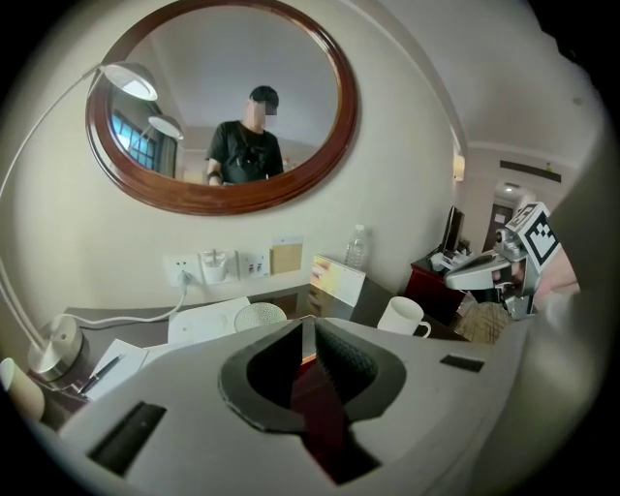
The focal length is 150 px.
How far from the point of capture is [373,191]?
55.6 cm

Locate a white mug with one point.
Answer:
[402,315]

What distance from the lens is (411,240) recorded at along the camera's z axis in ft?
2.910

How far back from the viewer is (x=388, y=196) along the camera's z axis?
619 millimetres

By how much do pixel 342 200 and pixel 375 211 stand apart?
0.675ft

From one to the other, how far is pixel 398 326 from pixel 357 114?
0.675m

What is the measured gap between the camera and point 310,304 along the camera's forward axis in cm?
40.6

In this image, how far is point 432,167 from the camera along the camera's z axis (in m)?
0.838

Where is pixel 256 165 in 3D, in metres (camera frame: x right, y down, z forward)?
(-0.120, -0.190, 0.315)

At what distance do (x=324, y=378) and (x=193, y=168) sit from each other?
1.624ft

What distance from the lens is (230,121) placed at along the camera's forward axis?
259mm

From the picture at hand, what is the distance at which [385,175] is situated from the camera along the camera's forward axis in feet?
1.868

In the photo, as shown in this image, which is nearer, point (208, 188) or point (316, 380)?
point (316, 380)

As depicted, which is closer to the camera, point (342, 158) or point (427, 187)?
point (342, 158)

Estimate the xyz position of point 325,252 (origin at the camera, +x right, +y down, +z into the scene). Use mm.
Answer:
(66, 28, 517)

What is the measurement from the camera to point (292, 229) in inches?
16.85

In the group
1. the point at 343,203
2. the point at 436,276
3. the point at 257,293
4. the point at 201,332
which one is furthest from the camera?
the point at 436,276

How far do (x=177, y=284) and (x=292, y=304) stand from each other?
0.313 m
